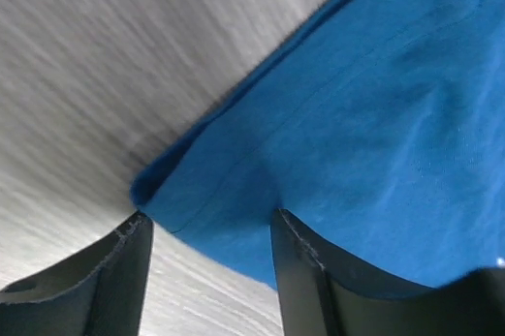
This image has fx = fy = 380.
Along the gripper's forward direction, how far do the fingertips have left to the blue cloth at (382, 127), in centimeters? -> 2.9 cm.
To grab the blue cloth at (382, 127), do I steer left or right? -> Right.
